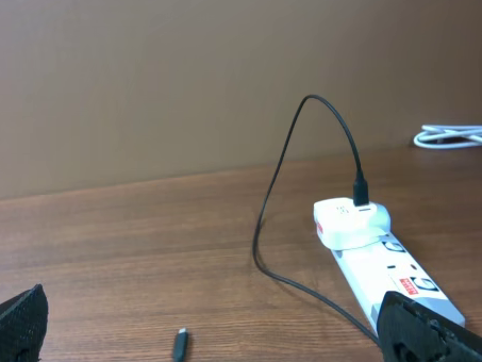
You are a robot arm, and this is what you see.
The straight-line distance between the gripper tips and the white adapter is 27.3 cm.
